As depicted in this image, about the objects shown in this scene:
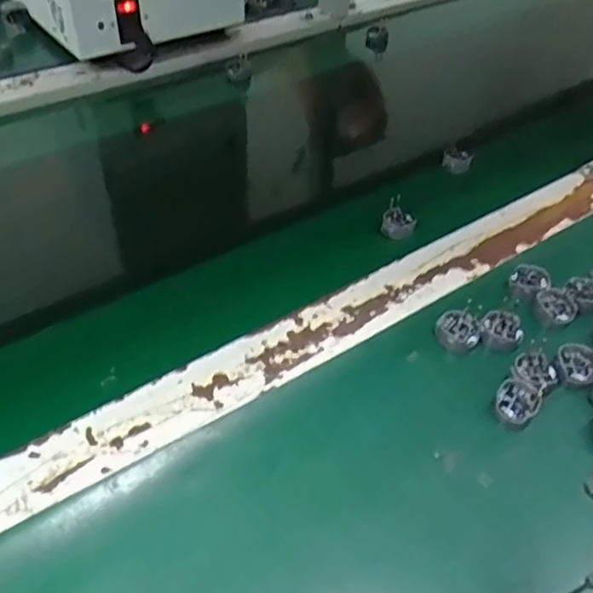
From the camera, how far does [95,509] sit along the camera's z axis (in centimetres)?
32.1

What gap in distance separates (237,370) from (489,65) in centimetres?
77.2

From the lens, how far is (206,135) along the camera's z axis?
0.82m

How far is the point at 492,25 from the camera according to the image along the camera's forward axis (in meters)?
0.91

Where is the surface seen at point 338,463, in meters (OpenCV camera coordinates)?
(0.024, 0.094, 0.352)

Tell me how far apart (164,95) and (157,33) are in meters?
0.07

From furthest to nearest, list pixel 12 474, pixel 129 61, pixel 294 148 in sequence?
pixel 294 148 → pixel 129 61 → pixel 12 474

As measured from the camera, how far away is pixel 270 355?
408 mm

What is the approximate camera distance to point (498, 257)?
1.610ft

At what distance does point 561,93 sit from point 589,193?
0.39 metres

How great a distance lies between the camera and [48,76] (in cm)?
68.6

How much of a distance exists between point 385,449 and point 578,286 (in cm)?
20.3

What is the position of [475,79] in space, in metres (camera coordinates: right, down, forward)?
(0.289, -0.350, 1.003)

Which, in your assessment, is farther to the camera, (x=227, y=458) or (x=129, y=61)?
(x=129, y=61)

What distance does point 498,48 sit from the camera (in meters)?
0.92

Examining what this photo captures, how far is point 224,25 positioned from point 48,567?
659mm

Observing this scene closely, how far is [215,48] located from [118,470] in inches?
24.33

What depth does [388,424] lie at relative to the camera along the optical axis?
1.217ft

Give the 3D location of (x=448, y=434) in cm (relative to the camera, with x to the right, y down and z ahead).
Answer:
(9.1, 8.2, 37.0)

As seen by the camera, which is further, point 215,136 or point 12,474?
point 215,136

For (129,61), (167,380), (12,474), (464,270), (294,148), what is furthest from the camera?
(294,148)

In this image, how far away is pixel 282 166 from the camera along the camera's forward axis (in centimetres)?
129.2

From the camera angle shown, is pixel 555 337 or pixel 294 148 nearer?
pixel 555 337
